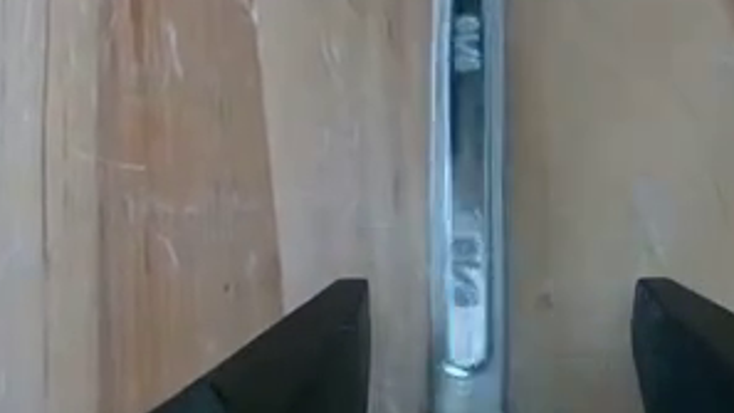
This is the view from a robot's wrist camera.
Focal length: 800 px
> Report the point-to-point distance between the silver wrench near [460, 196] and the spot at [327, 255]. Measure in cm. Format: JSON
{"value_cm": 2.2}
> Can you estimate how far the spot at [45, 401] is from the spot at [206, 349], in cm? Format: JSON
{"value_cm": 2.6}
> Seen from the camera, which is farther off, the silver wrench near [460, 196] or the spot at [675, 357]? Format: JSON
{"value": "silver wrench near [460, 196]"}
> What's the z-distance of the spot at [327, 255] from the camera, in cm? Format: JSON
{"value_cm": 12.3}
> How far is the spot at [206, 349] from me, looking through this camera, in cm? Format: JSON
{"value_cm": 12.2}
